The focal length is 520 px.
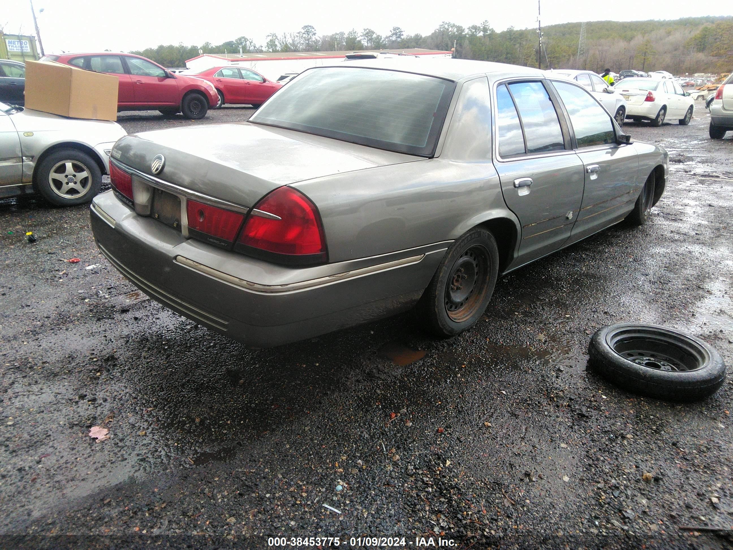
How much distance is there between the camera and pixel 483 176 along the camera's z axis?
9.53 ft

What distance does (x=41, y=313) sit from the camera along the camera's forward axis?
333 cm

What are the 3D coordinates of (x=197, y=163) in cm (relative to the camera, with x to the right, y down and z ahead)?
(-77, -51, 236)

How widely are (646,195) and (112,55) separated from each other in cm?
1210

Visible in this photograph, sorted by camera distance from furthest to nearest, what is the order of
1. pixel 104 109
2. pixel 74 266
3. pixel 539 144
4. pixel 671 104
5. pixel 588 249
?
1. pixel 671 104
2. pixel 104 109
3. pixel 588 249
4. pixel 74 266
5. pixel 539 144

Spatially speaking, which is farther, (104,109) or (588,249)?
(104,109)

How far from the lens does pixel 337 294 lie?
7.53 feet

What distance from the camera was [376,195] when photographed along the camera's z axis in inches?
93.3

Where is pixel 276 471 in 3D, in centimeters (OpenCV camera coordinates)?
(-37, 79, 209)

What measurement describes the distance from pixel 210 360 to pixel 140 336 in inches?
21.6

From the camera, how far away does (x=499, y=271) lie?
3479 millimetres

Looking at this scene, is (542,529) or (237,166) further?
(237,166)

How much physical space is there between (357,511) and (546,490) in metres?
0.76

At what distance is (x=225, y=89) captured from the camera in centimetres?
1725

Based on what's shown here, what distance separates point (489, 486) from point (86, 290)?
3.10 metres

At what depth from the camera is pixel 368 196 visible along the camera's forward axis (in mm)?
2342

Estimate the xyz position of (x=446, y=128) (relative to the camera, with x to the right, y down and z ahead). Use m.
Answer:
(0.44, -0.80, 2.83)

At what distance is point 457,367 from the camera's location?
115 inches

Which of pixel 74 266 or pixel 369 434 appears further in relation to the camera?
pixel 74 266

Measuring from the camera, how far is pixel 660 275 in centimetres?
436

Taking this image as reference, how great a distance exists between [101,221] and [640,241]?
4873 mm

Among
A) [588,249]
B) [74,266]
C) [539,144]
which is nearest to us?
[539,144]

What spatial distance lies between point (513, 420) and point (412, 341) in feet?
2.84
